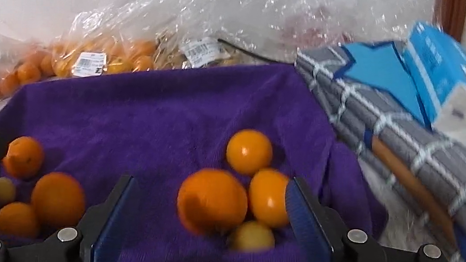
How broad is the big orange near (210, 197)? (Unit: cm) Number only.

4.1

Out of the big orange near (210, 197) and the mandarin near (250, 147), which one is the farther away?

mandarin

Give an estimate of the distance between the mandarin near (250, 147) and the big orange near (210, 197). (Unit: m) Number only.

0.056

